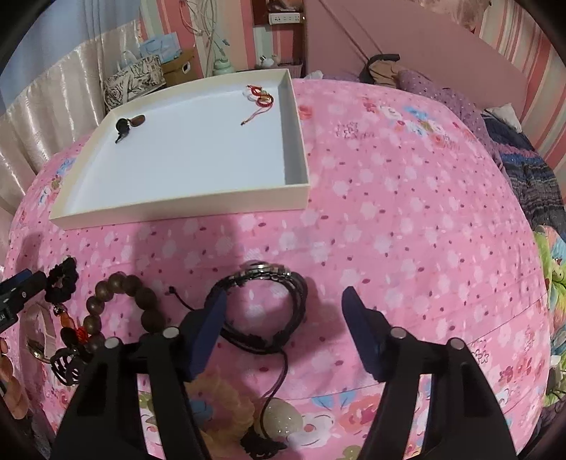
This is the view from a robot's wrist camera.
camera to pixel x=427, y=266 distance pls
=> Pixel x=427, y=266 has a depth from the camera of 15.4 centimetres.
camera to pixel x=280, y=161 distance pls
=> Pixel x=280, y=161 appears at a camera distance of 21.3 centimetres.
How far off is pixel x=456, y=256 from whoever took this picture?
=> The estimated depth of pixel x=456, y=256 from the camera is 15.6 centimetres.
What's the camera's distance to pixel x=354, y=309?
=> Along the camera's viewing axis, pixel x=354, y=309 is 9.3 centimetres out.
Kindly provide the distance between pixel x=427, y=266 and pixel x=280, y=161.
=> The distance of pixel x=427, y=266 from pixel x=280, y=161 is about 17.2 centimetres.
